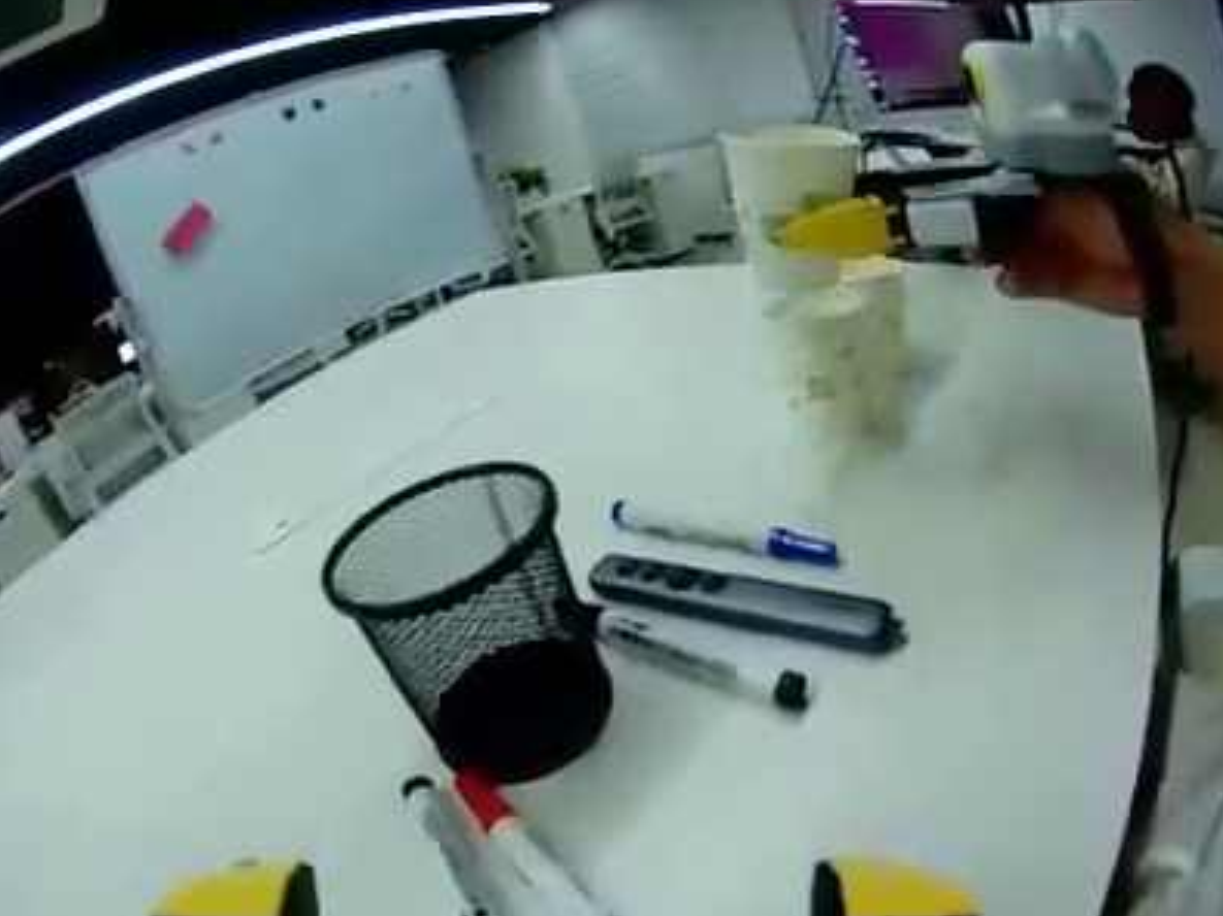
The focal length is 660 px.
the pen holder seen at (438, 558) distance to camera ... 0.265 m
the paper cup seen at (791, 171) distance to camera ... 0.256 m
the pen holder seen at (438, 558) width (real) ... 0.071 m
the pen holder seen at (438, 558) max extent ... 0.127 m
range the paper cup seen at (791, 171) to the pen holder seen at (438, 558) ... 0.241 m
